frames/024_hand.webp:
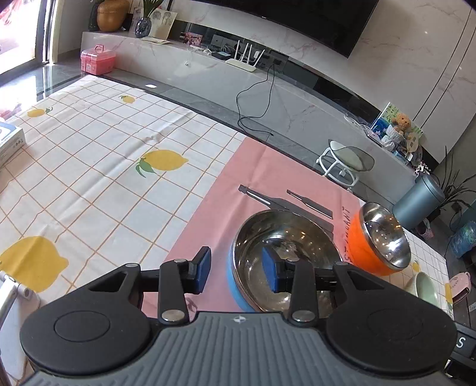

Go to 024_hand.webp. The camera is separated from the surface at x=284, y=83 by 129.6 cm.
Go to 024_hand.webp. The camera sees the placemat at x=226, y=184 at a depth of 33.1 cm.
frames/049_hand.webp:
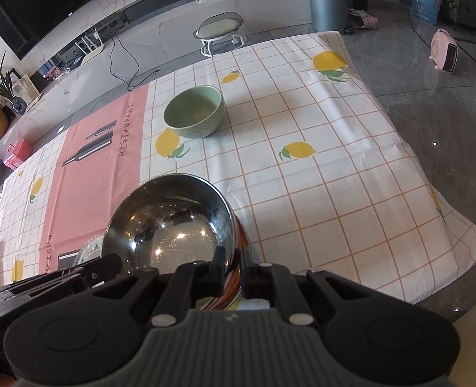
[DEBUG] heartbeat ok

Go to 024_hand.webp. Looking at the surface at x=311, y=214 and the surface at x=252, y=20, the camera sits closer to the surface at x=311, y=214.
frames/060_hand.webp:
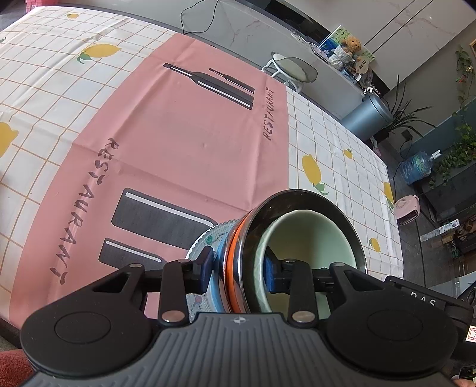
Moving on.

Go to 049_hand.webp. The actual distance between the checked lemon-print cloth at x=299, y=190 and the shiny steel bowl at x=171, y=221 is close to 16.3 cm.
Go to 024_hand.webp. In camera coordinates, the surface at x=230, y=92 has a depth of 133.3 cm.
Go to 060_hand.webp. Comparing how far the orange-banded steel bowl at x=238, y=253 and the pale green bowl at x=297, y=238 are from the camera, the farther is the pale green bowl.
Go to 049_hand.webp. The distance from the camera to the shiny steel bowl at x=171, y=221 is 19.1 cm.
